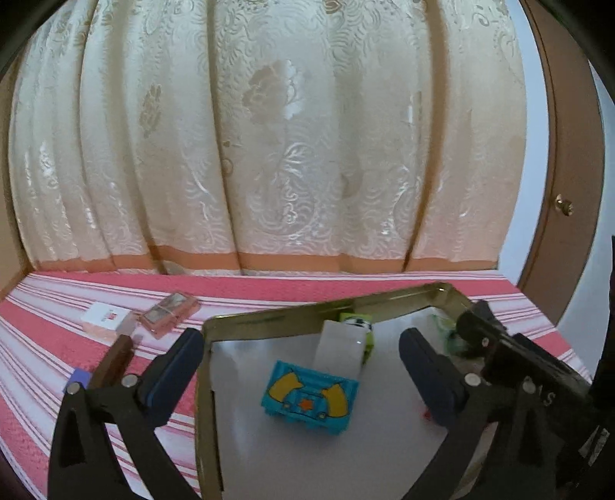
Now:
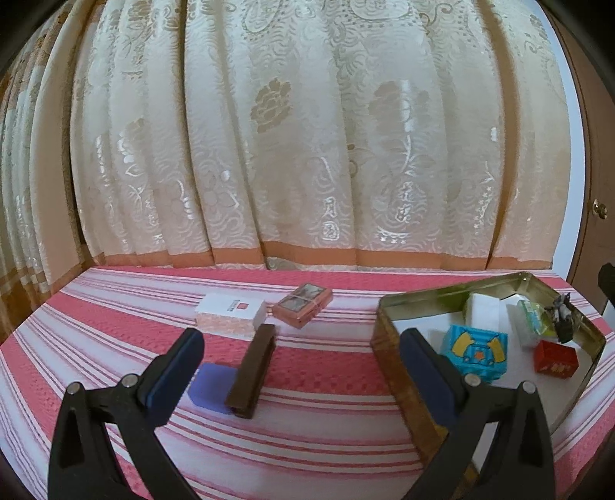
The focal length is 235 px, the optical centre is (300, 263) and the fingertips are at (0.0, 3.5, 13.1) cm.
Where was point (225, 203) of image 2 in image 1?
[112, 214]
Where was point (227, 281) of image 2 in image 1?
[122, 287]
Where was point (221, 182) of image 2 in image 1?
[107, 194]
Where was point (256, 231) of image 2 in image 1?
[144, 237]
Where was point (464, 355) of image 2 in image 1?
[284, 400]
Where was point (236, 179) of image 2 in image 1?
[119, 190]
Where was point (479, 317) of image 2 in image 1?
[326, 351]
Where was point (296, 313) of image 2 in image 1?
[153, 325]
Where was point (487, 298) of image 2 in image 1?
[347, 326]
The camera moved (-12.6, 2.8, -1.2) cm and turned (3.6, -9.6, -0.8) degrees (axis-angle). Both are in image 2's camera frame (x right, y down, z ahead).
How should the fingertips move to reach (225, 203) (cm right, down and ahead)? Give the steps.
In image 1: (112, 214)
Lens distortion: too large to triangulate
Depth ≈ 33.4 cm
Right of the camera ≈ -11.4 cm
Down from the camera ≈ -9.0 cm
Offset = (right, down, depth) - fingertips = (-11.4, -9.0, 33.4) - (0.0, 3.5, 13.1) = (-11.4, -12.5, 20.3) cm
Would closing now pinch that exact spot? no
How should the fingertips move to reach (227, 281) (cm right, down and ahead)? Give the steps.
In image 1: (122, 287)
Lens distortion: too large to triangulate
Depth ≈ 35.7 cm
Right of the camera ≈ -11.5 cm
Down from the camera ≈ 2.9 cm
Offset = (right, down, depth) - fingertips = (-11.5, 2.9, 35.7) - (0.0, 3.5, 13.1) = (-11.5, -0.6, 22.6) cm
Would closing now pinch that exact spot? no
